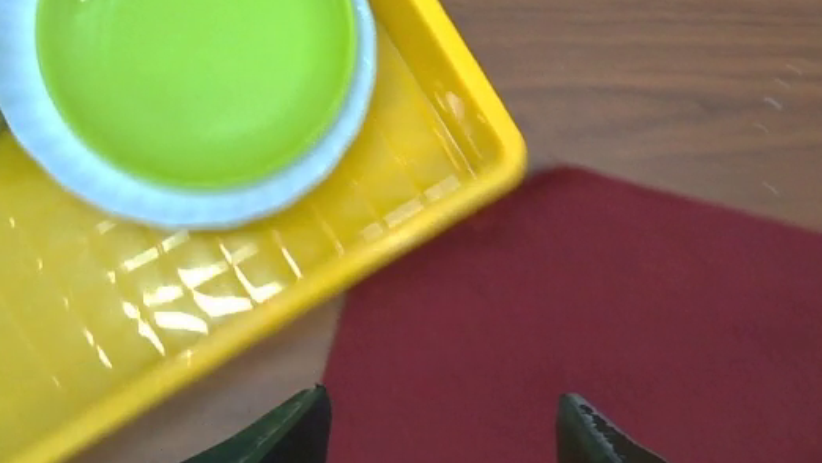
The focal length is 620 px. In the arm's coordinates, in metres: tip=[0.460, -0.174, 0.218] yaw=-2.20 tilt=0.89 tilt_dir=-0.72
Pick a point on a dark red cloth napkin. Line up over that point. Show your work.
Dark red cloth napkin: pixel (784, 361)
Where the gripper would land: (414, 361)
Gap right in the picture ~ 0.232 m
Gap up in the picture ~ -0.001 m
Picture right, in the arm's axes = (cos(yaw), sin(yaw)) = (cos(-2.20), sin(-2.20)) = (-0.589, -0.808)
Picture up, in the arm's axes = (-sin(yaw), cos(yaw)) = (0.808, -0.589)
Move = gap right * picture right + gap up * picture up = 0.232 * (-0.589, -0.808) + (-0.001) * (0.808, -0.589) = (-0.137, -0.187) m
New position = tip + move = (0.460, -0.174) + (-0.137, -0.187) = (0.323, -0.361) m
Distance to move = sqrt((-0.137)**2 + (-0.187)**2) = 0.232 m
Lined up already (within 0.02 m)? 0.232 >= 0.02, so no
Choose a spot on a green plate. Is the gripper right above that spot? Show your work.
Green plate: pixel (197, 40)
Where the gripper would land: (414, 361)
Gap right in the picture ~ -0.112 m
Gap up in the picture ~ 0.162 m
Picture right, in the arm's axes = (cos(yaw), sin(yaw)) = (cos(-2.20), sin(-2.20)) = (-0.589, -0.808)
Picture up, in the arm's axes = (-sin(yaw), cos(yaw)) = (0.808, -0.589)
Move = gap right * picture right + gap up * picture up = -0.112 * (-0.589, -0.808) + 0.162 * (0.808, -0.589) = (0.197, -0.005) m
New position = tip + move = (0.460, -0.174) + (0.197, -0.005) = (0.657, -0.179) m
Distance to move = sqrt(0.197**2 + (-0.005)**2) = 0.197 m
Lined up (within 0.02 m)? 0.197 >= 0.02, so no
